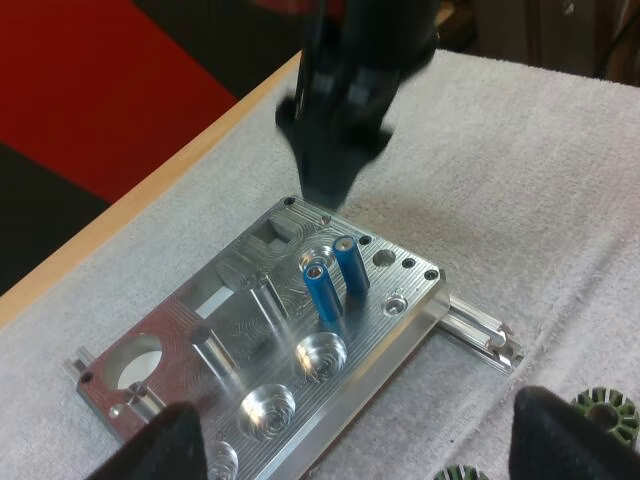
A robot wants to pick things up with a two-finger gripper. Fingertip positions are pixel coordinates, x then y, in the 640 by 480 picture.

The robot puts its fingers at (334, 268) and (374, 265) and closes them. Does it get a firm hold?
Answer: Yes

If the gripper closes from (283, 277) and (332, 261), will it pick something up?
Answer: No

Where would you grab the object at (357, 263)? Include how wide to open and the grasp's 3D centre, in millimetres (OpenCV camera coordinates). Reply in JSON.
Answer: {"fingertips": [[329, 280], [378, 263]], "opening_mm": 38, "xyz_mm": [15, 15, 443]}

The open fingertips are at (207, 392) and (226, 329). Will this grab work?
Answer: Yes

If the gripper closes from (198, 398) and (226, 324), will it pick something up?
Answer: Yes

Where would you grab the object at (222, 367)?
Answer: [[194, 376], [240, 342]]

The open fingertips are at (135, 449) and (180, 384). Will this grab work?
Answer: Yes

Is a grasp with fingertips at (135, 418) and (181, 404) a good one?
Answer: Yes

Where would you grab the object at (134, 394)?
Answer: [[133, 436], [177, 393]]

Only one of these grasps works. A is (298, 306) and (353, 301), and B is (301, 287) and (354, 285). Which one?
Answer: A

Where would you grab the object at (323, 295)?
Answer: [[307, 301], [346, 295]]

